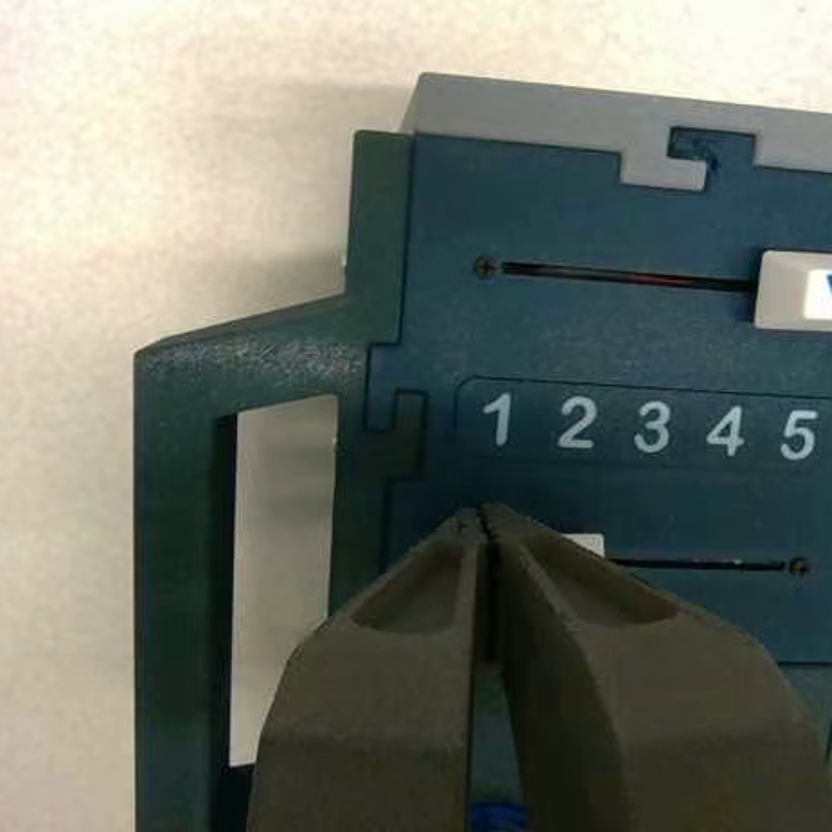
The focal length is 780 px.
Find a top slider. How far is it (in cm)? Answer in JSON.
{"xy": [818, 293], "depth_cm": 13.2}
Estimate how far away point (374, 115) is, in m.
0.22
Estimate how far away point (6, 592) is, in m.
0.23
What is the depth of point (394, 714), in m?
0.07
